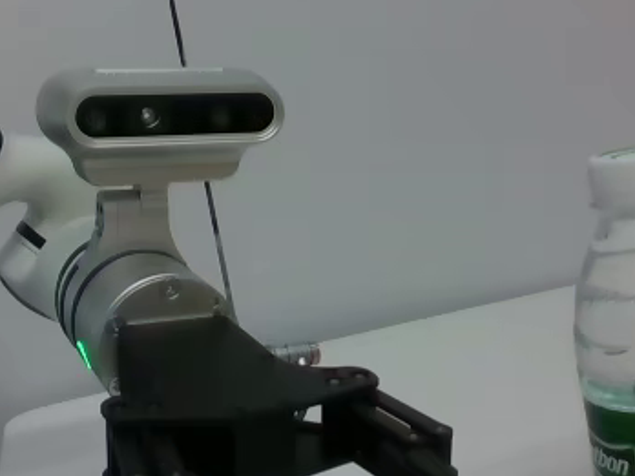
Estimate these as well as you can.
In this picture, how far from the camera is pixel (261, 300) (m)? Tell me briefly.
The camera is separated from pixel (261, 300) by 0.901 m.

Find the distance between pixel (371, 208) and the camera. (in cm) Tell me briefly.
Pixel (371, 208) has a depth from the camera of 90.2 cm.

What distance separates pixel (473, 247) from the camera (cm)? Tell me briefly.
The distance between the lens and pixel (473, 247) is 92.2 cm.

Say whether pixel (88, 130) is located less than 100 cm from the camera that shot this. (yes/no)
Yes.

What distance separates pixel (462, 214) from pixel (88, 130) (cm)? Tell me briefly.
From pixel (462, 214) to pixel (88, 130) it is 54.4 cm.

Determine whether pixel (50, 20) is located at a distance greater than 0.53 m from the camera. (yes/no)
Yes.

